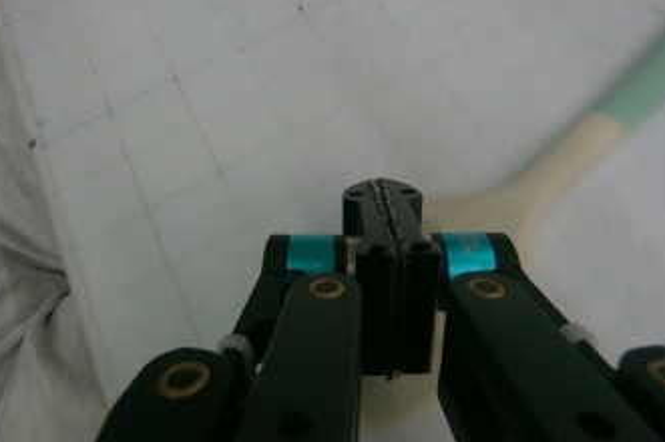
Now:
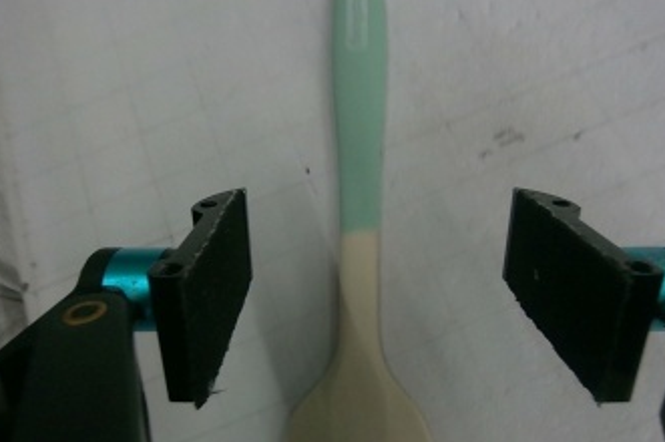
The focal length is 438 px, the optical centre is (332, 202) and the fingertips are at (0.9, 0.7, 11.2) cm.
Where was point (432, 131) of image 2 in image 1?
out of view
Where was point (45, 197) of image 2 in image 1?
[49, 69]
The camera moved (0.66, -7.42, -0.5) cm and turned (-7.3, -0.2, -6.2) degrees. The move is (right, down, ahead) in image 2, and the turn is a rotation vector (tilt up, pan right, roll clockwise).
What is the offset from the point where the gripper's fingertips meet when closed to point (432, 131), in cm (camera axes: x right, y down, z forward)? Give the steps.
In image 1: out of view, so can't triangulate
Estimated depth ≈ 14.1 cm
Right of the camera = (x - centre x) · depth / focal length = (432 - 332) · 14.1 / 438 = 3.2 cm
Down from the camera = (y - centre y) · depth / focal length = (131 - 202) · 14.1 / 438 = -2.3 cm
From the fingertips = (right, down, depth) - fingertips = (3.2, -2.3, 14.1) - (0.9, 0.7, 11.2) = (2.3, -3.0, 2.9) cm
Between the fingers? no
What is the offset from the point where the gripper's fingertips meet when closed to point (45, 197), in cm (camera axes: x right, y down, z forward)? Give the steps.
In image 1: (49, 69)
Lens distortion: small
Without the rotation = (49, 69) rotated by (7.3, 0.2, 6.2) degrees = (56, -26)
Disparity in y = -26 - 197 = -223 px
Pixels from centre = -26 - 202 = -228 px
Depth = (focal length · move down - pixels from centre · move ahead) / disparity = (438 · (-7.42) - (-228) · (-0.5)) / (-223) = (-3249.96 - 114) / (-223) = -3363.96 / (-223) = 15.1 cm
Right of the camera = (x - centre x) · depth / focal length = (45 - 332) · 15.1 / 438 = -9.9 cm
Down from the camera = (y - centre y) · depth / focal length = (197 - 202) · 15.1 / 438 = -0.2 cm
From the fingertips = (right, down, depth) - fingertips = (-9.9, -0.2, 15.1) - (0.9, 0.7, 11.2) = (-10.8, -0.9, 3.9) cm
Between the fingers? no
